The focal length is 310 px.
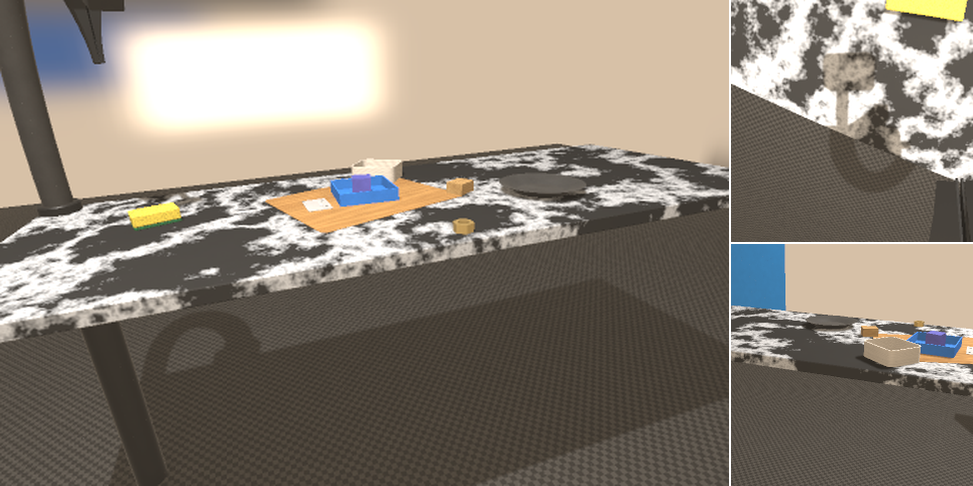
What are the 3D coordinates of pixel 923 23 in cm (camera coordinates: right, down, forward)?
(8.5, -12.3, 37.1)

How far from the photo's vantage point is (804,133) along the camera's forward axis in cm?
165.3

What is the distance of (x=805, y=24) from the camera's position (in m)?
0.410

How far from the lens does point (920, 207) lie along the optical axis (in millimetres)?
1749

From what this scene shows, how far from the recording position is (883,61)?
0.411 metres

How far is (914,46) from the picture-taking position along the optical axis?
39.0cm

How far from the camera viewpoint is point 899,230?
6.215ft

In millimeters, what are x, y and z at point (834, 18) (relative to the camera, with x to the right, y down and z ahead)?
(-27, -133, 396)

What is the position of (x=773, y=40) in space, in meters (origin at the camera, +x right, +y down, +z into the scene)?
(-0.116, -0.113, 0.433)

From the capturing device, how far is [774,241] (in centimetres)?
228.4

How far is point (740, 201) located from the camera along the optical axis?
2109 mm

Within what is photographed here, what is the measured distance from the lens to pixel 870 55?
0.411 metres
